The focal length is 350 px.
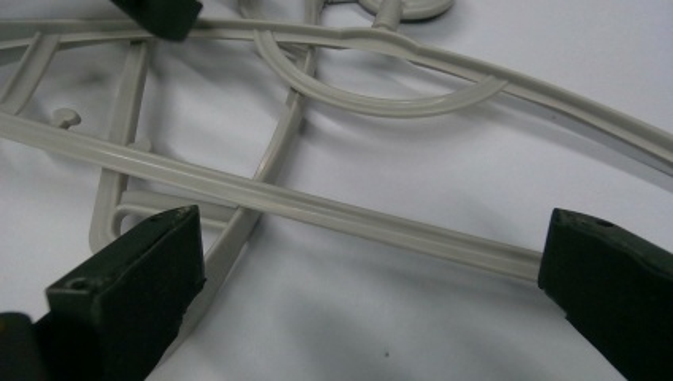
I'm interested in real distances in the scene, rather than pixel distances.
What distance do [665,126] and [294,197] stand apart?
17.4cm

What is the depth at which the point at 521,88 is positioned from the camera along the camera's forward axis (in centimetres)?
16.1

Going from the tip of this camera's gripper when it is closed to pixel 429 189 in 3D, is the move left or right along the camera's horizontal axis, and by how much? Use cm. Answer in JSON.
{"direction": "right", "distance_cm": 3.1}

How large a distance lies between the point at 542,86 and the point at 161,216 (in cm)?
16.5

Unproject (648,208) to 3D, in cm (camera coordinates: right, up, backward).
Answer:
(12.6, -0.8, -13.8)

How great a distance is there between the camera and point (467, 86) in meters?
0.178

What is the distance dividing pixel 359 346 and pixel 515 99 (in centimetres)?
13.8

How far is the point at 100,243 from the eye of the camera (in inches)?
4.87

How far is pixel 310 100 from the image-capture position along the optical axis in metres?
0.176

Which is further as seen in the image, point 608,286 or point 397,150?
point 397,150

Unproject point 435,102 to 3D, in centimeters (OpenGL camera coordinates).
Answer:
(4.6, 4.1, -15.9)

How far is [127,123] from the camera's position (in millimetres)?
155

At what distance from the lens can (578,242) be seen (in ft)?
0.245

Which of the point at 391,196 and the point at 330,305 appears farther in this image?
the point at 391,196

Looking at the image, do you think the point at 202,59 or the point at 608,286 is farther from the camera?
the point at 202,59

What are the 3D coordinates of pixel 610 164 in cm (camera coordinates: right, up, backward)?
(12.0, 1.1, -15.0)

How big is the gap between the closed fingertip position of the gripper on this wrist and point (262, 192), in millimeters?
38

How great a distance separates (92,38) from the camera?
17.2 cm

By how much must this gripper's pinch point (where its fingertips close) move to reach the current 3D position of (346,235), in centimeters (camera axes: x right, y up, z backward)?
(-0.4, -1.2, -2.7)

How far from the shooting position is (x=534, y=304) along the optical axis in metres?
0.122

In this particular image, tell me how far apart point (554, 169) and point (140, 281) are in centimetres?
16.0

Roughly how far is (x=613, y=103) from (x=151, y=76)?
0.792ft

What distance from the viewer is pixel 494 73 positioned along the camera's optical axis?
0.161m

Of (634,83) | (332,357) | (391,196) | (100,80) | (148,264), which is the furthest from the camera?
(100,80)

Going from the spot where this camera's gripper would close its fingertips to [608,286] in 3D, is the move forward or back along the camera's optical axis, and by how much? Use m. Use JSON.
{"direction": "back", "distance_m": 0.044}

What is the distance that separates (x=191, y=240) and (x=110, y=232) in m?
0.074

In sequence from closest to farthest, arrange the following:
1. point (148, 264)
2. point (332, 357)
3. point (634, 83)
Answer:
1. point (148, 264)
2. point (332, 357)
3. point (634, 83)
